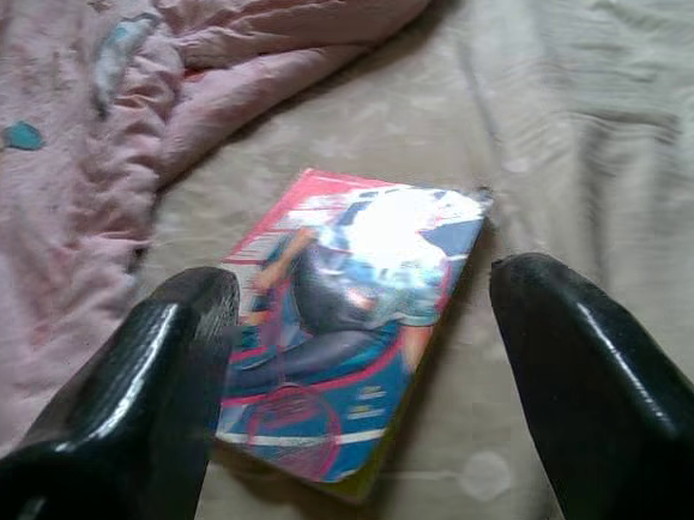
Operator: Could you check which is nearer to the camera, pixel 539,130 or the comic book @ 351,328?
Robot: the comic book @ 351,328
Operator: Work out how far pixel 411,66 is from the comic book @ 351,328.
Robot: 0.308 m
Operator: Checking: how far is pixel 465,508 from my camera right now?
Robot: 0.182 m
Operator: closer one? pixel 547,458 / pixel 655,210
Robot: pixel 547,458
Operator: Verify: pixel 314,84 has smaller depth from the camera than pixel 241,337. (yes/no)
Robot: no
